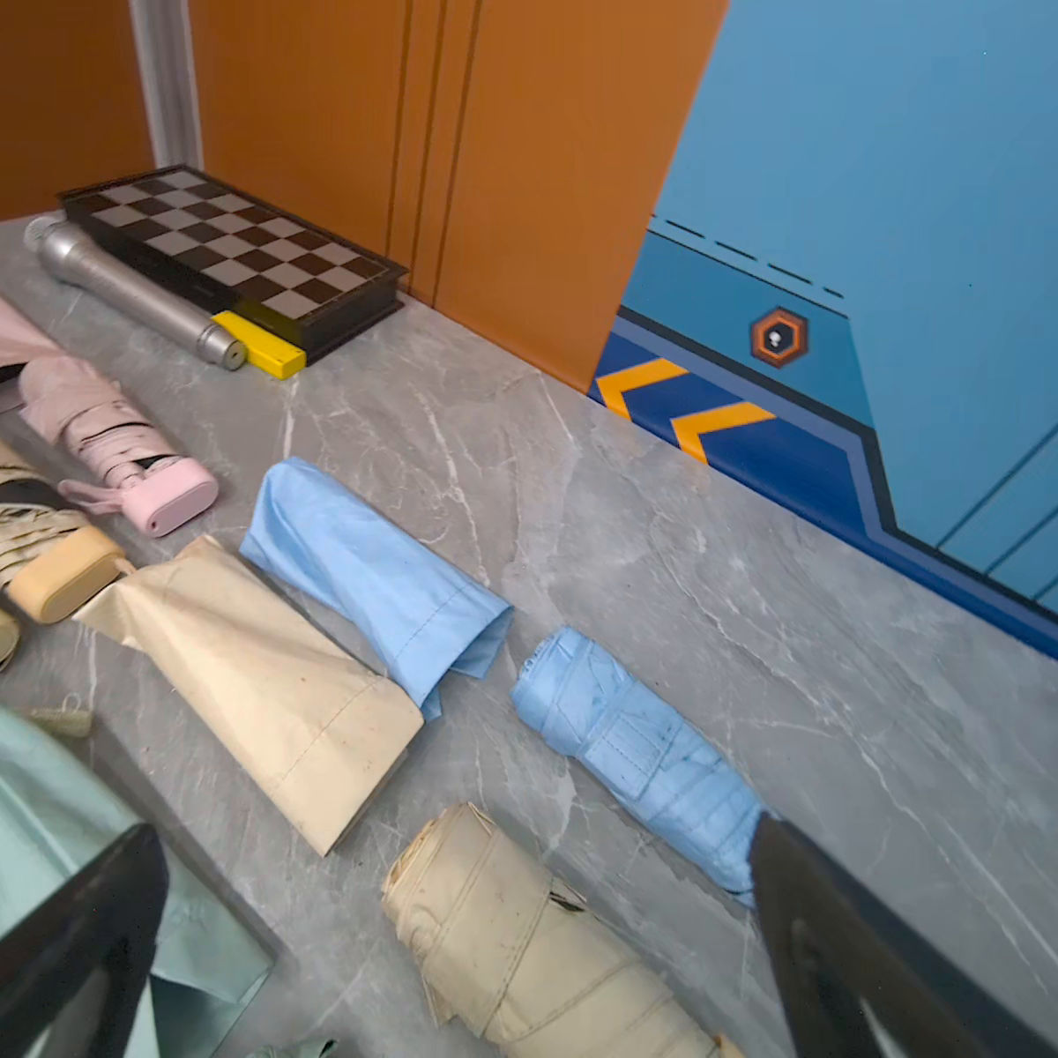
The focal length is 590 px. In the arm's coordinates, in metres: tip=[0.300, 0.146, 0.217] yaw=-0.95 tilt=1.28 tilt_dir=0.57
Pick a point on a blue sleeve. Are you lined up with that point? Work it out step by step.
Blue sleeve: at (324, 541)
Where the gripper would land if lowered straight down: (371, 1053)
Gap right in the image ≈ -0.057 m
Gap up in the image ≈ 0.212 m
Image right, in the arm's axes = (cos(yaw), sin(yaw)) = (cos(-0.95), sin(-0.95)) = (0.582, -0.813)
Image up, in the arm's axes = (-sin(yaw), cos(yaw)) = (0.813, 0.582)
Move = gap right × image right + gap up × image up = -0.057 × (0.582, -0.813) + 0.212 × (0.813, 0.582) = (0.139, 0.170) m
Goal = tip + move = (0.300, 0.146) + (0.139, 0.170) = (0.439, 0.316) m
Length of the move = √(0.139² + 0.170²) = 0.220 m
Lined up (within 0.02 m)? 0.220 ≥ 0.02, so no
